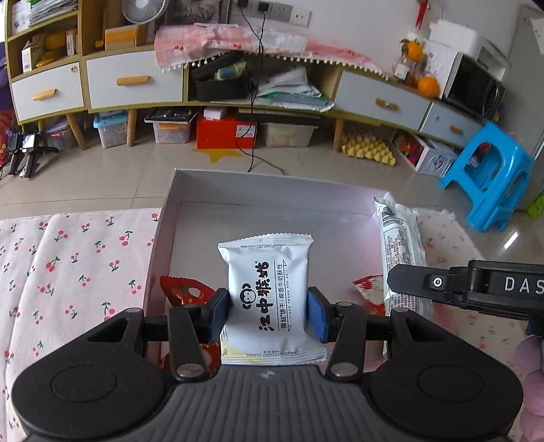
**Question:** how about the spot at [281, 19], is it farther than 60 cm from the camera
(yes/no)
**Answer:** Yes.

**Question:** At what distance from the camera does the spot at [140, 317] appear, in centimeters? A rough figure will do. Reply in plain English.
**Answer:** The spot at [140, 317] is at a depth of 8 cm.

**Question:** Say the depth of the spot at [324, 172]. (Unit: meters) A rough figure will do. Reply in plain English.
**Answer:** The camera is separated from the spot at [324, 172] by 0.98 m.

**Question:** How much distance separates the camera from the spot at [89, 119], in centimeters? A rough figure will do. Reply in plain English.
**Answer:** The distance between the lens and the spot at [89, 119] is 82 cm.

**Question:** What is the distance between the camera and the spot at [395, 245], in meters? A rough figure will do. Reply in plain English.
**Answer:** The spot at [395, 245] is at a depth of 0.17 m.

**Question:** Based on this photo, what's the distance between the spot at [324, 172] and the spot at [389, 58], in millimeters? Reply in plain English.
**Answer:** Measured in 3D, the distance from the spot at [324, 172] to the spot at [389, 58] is 718 mm.

